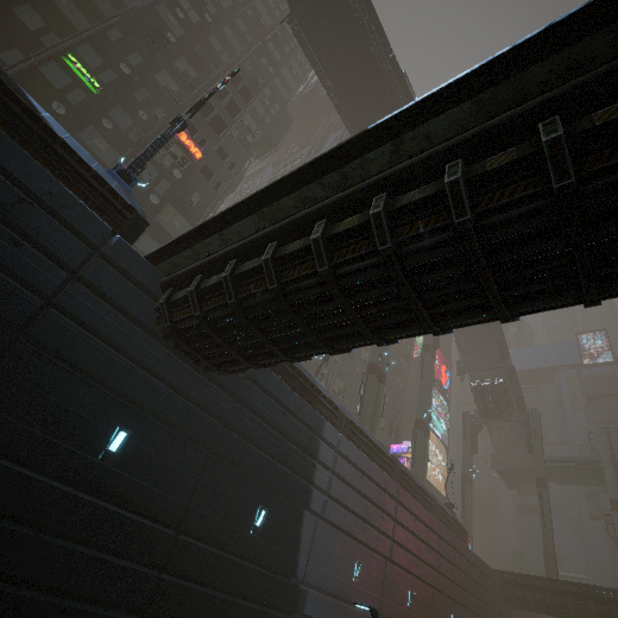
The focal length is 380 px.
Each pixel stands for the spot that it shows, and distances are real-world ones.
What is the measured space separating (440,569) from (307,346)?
20.5 meters

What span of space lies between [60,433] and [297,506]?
8.82 m

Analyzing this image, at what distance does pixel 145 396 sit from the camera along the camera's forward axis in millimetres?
10279

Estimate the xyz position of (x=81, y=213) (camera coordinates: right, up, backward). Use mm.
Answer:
(-5901, 2455, -10165)

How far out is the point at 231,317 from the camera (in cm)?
935

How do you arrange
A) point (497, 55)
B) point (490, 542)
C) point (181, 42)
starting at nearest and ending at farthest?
point (497, 55)
point (181, 42)
point (490, 542)

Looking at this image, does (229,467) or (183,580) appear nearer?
(183,580)

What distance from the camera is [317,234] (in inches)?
293

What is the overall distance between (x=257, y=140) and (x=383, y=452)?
2965 cm

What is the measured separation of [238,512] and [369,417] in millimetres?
17046

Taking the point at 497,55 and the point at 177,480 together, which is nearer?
the point at 497,55

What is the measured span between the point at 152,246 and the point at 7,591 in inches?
810

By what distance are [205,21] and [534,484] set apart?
61287 mm

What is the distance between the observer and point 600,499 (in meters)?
45.6

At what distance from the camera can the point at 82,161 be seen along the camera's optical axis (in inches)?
435

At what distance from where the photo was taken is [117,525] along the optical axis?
894 centimetres

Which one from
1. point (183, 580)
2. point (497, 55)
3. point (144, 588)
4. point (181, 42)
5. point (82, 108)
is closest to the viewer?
point (497, 55)

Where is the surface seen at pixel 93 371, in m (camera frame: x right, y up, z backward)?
(-5.30, -1.56, -9.41)

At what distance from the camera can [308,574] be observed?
13.6m

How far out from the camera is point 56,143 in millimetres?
10685

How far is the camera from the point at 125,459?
9.67 metres

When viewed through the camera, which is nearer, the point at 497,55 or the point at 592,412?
the point at 497,55

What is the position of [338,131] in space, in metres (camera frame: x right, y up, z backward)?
(3.75, 22.22, -49.15)
